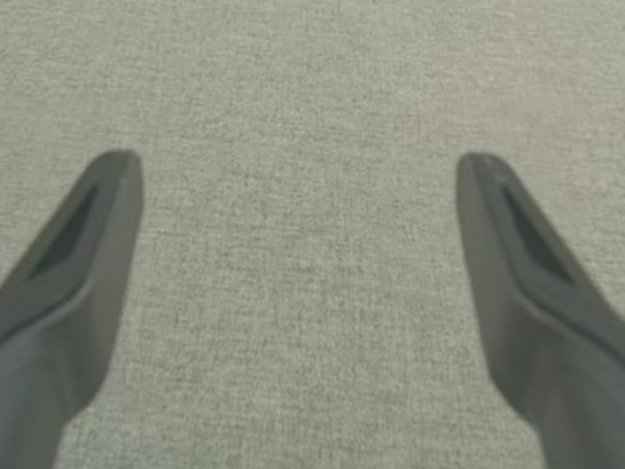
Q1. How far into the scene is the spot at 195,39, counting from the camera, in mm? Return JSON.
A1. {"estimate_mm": 302}

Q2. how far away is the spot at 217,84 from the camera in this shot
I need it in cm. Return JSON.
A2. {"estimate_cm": 28.2}

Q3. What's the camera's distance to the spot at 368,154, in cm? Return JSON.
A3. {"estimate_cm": 26.4}

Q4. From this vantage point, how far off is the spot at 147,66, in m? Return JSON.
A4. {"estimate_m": 0.286}

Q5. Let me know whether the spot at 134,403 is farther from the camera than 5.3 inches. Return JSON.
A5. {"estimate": true}

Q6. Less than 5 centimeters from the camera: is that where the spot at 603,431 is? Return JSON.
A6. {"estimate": false}

